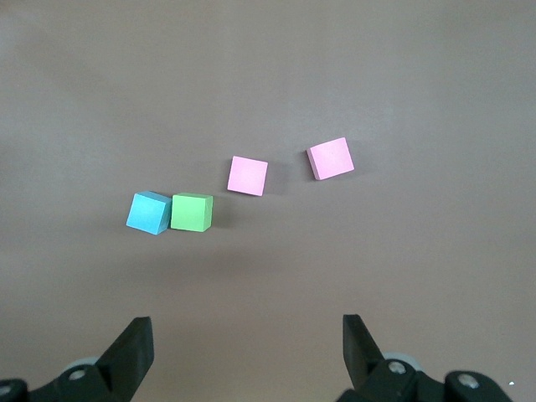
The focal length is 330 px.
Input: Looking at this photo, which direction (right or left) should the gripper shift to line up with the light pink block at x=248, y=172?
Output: left
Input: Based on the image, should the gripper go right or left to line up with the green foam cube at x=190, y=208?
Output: left
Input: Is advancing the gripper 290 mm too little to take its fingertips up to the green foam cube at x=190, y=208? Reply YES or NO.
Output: YES
